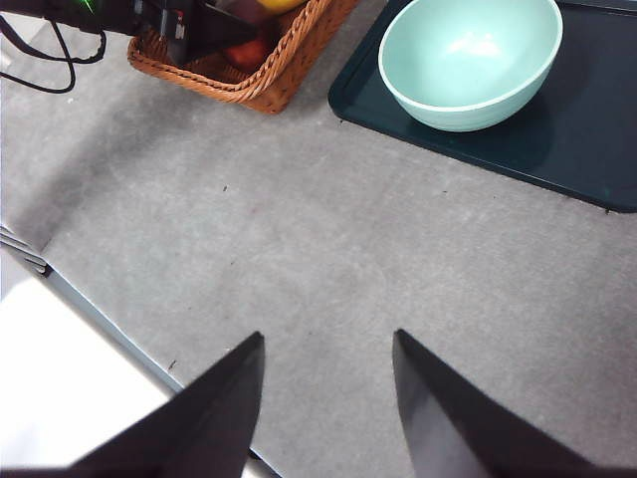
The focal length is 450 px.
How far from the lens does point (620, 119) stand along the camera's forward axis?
306 millimetres

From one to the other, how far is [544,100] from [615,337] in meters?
0.176

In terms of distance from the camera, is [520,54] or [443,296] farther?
[520,54]

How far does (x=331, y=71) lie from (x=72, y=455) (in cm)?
39.4

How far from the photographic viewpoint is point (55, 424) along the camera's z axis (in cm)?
37.0

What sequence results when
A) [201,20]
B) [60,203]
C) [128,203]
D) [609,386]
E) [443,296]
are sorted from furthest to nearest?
[60,203] > [128,203] > [201,20] > [443,296] > [609,386]

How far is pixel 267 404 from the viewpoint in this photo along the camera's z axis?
1.035ft

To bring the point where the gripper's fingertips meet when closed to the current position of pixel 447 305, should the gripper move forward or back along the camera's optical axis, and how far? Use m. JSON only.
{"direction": "forward", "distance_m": 0.176}

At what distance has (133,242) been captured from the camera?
42.5cm

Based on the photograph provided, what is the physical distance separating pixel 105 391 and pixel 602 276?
374mm

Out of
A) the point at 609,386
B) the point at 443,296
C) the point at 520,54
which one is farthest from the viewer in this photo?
the point at 520,54

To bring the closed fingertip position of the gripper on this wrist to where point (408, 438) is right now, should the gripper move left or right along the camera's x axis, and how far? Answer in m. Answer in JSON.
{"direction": "right", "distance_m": 0.018}

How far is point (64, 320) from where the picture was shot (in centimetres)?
41.5

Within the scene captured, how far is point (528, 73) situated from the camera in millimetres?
328

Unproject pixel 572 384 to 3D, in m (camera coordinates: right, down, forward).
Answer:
(0.140, 0.084, 0.257)

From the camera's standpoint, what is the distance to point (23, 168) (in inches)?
21.29

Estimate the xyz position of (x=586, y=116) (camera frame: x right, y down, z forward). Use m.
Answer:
(0.182, -0.085, 0.316)

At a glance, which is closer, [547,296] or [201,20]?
[547,296]

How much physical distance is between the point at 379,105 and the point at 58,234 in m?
0.352

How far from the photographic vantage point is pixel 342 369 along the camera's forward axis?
306mm

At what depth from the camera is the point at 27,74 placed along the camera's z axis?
63.3cm

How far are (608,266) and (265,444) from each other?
0.813 ft

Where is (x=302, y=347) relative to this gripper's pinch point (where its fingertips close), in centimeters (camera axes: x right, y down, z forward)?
(-1.9, 4.9, 20.0)

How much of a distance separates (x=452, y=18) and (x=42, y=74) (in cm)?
55.7

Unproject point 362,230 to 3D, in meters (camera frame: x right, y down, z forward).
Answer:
(0.028, -0.005, 0.344)

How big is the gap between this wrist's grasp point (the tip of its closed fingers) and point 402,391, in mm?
24

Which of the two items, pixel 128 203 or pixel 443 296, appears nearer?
pixel 443 296
